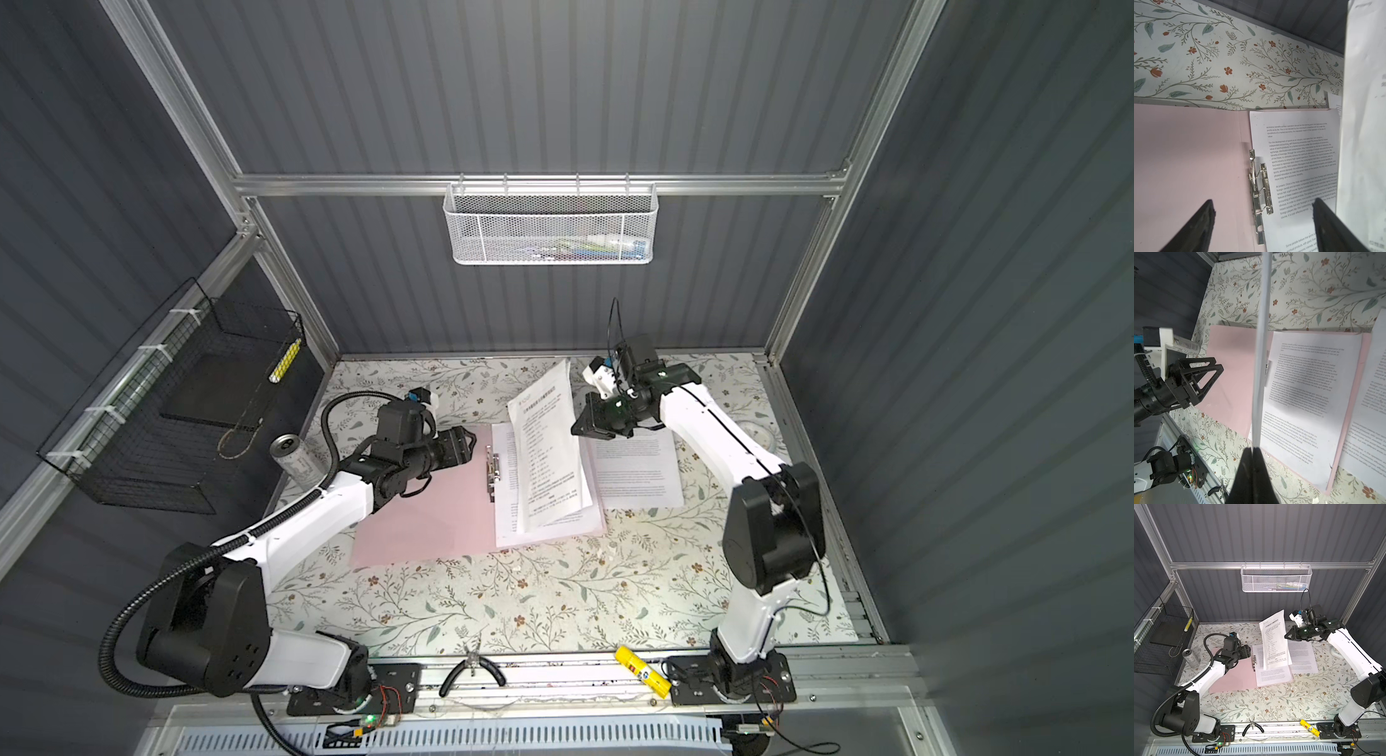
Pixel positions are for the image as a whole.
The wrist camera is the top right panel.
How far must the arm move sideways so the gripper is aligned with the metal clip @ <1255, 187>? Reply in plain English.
The lateral offset of the metal clip @ <1255, 187> from the gripper fingertips is 1.0 cm to the left.
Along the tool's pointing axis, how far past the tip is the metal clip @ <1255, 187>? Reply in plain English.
The remaining forward travel before the fingers are even with the metal clip @ <1255, 187> is 10.1 cm.
